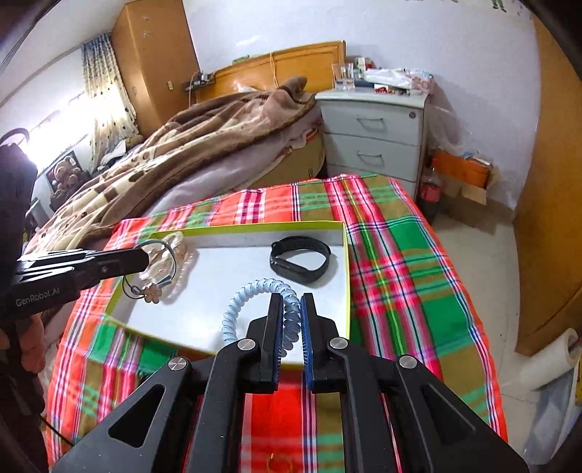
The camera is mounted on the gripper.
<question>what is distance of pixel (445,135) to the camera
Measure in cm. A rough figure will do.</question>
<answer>72 centimeters</answer>
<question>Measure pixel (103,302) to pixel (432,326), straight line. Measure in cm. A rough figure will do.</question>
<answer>44 centimeters</answer>
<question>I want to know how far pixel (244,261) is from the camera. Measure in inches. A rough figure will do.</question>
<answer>10 inches</answer>
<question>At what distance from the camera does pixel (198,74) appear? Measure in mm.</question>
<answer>1406 millimeters</answer>
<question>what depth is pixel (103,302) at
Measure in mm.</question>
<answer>254 millimeters</answer>
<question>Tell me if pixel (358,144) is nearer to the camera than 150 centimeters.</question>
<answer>yes</answer>
